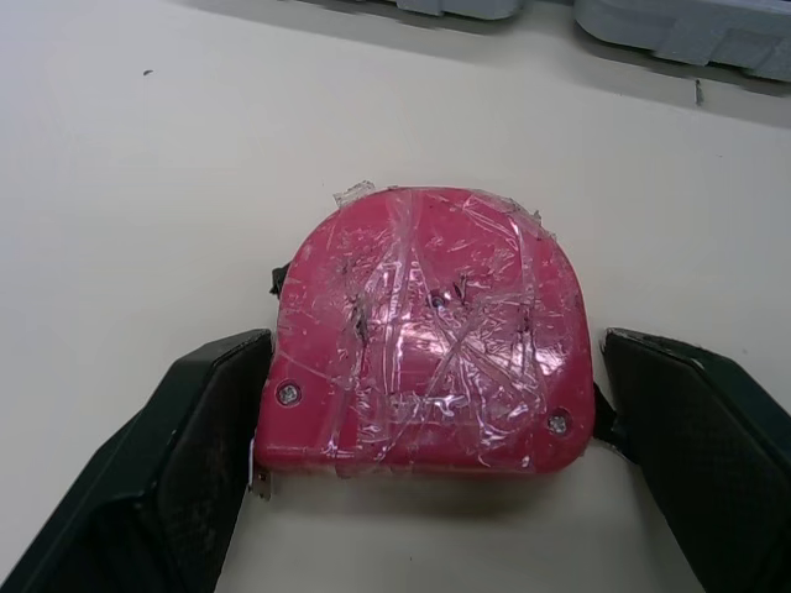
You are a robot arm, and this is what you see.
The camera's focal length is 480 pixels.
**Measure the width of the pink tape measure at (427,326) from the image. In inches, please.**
2.1 in.

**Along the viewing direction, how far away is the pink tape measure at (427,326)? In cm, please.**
8.1 cm.

